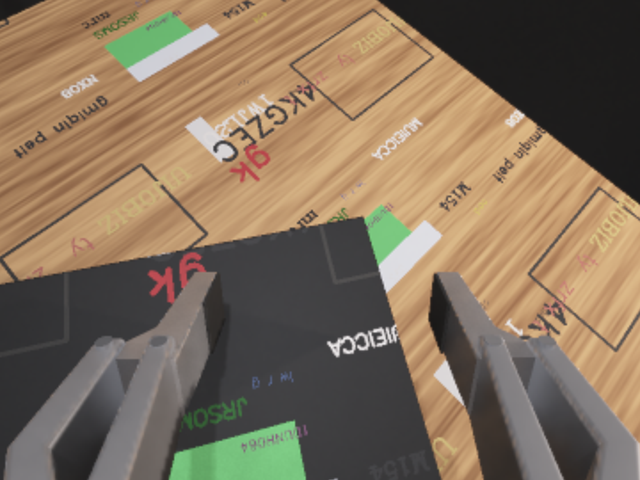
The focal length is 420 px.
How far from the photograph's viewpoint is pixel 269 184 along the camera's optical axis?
292mm

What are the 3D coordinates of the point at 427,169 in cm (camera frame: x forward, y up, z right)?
(30.6, 5.2, 8.1)

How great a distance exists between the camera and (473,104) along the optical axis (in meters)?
0.331

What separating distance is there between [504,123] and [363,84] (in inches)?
4.60

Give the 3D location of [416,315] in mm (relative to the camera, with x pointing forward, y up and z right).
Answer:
(266, -48, 63)

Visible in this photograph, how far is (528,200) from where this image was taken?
303 millimetres

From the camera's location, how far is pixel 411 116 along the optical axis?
0.322 m

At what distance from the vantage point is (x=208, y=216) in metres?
0.280

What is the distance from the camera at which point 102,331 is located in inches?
6.67

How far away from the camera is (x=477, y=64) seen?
1.599 m

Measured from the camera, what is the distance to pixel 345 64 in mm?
336

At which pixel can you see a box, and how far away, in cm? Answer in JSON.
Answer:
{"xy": [246, 448], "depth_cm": 15.8}
